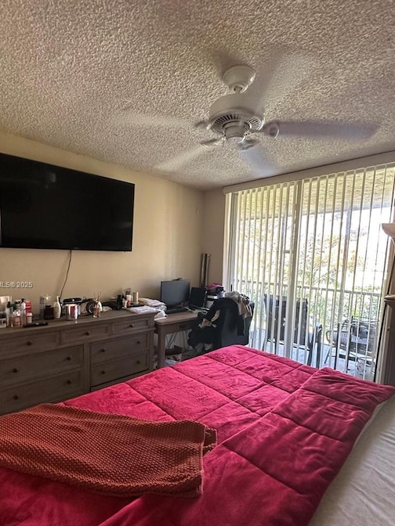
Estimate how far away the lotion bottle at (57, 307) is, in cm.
255.7
